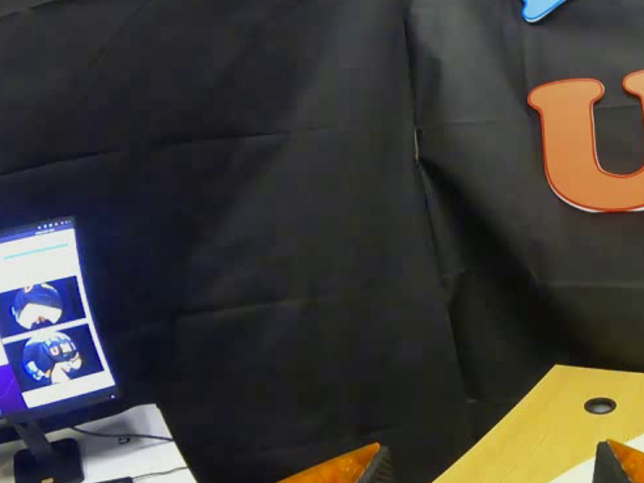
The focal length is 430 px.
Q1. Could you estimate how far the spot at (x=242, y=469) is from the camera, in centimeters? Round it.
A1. Approximately 79 centimeters.

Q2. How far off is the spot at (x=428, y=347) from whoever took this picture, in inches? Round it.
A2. Maybe 33 inches.

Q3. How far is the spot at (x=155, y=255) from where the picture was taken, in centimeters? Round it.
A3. It's about 77 centimeters away.

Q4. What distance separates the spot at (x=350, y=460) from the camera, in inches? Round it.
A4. 5 inches.

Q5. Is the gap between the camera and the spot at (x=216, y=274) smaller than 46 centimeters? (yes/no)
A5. no

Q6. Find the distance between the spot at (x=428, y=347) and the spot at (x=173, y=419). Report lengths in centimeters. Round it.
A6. My estimate is 59 centimeters.

